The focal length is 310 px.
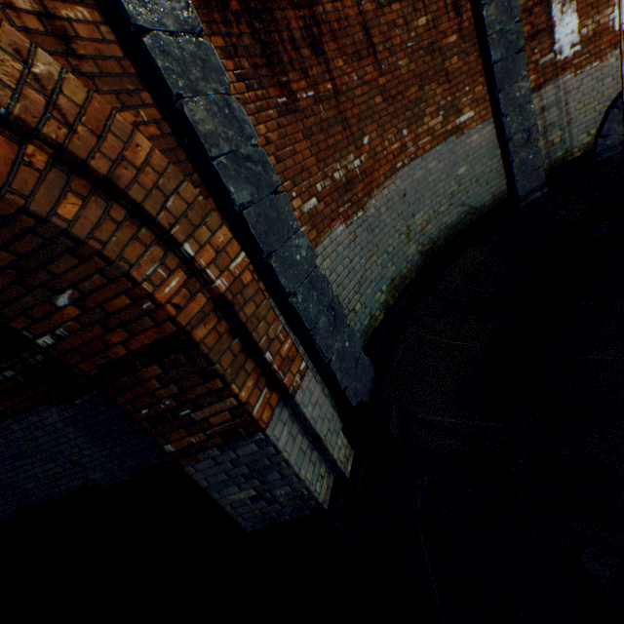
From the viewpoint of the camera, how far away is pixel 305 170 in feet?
11.2

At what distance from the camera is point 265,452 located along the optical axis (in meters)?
2.48

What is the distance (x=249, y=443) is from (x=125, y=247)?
5.40 feet

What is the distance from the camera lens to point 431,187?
16.8 ft

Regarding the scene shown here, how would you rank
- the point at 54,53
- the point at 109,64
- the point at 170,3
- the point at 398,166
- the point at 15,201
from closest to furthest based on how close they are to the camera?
1. the point at 15,201
2. the point at 54,53
3. the point at 109,64
4. the point at 170,3
5. the point at 398,166

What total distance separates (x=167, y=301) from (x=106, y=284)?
319 millimetres

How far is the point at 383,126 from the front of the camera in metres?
4.40

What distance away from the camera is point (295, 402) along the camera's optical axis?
2.54m

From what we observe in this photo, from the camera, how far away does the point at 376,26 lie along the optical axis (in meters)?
4.16

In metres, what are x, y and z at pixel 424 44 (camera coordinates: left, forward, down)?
(-1.66, 4.61, -3.95)

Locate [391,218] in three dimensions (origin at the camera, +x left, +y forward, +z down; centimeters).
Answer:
(-117, 460, -137)

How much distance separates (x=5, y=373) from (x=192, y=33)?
11.3ft

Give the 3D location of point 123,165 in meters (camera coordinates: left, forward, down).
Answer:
(0.99, 1.64, -0.77)

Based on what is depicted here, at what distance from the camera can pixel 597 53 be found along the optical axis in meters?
5.41

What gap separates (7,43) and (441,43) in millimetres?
5551

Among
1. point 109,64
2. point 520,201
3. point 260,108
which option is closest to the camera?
point 109,64

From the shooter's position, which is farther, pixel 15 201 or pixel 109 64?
pixel 109 64

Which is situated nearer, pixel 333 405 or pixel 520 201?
pixel 333 405

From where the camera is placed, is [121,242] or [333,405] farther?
[333,405]

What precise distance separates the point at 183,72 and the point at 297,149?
145 centimetres

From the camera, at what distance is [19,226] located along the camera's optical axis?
141 centimetres

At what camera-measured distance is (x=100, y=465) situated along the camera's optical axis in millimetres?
3715

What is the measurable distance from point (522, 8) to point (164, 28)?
6062 millimetres
